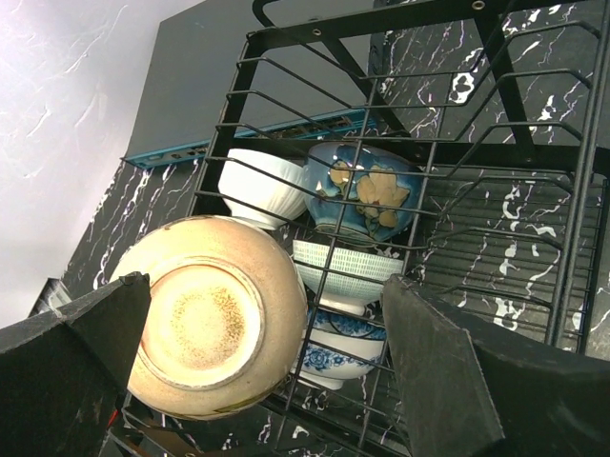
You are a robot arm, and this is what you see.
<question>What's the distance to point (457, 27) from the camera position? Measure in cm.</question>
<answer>49.5 centimetres</answer>
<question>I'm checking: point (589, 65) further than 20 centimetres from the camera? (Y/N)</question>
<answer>Y</answer>
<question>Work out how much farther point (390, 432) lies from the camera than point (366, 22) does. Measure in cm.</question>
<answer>14.8 centimetres</answer>
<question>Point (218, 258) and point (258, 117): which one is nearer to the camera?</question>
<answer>point (218, 258)</answer>
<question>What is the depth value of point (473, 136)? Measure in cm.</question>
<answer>44.6 centimetres</answer>
